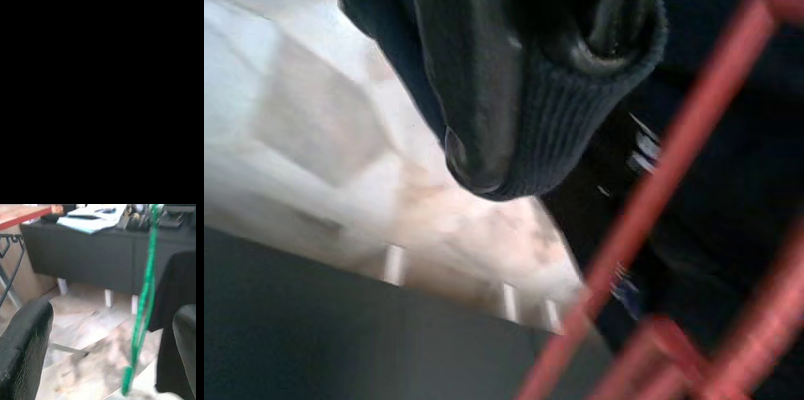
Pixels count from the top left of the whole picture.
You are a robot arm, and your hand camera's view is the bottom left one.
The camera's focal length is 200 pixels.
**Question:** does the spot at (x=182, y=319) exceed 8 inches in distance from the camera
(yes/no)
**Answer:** no

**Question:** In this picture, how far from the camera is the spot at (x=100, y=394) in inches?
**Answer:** The depth at the spot at (x=100, y=394) is 32.6 inches.

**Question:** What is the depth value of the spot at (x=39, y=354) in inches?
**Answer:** Along the camera's viewing axis, the spot at (x=39, y=354) is 3.0 inches out.

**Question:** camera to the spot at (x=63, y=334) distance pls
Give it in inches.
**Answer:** The spot at (x=63, y=334) has a depth from the camera of 41.3 inches.

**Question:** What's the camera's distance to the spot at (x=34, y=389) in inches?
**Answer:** The distance from the camera to the spot at (x=34, y=389) is 2.9 inches.

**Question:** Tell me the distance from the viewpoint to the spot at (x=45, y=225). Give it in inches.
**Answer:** From the viewpoint of this photo, the spot at (x=45, y=225) is 41.0 inches away.

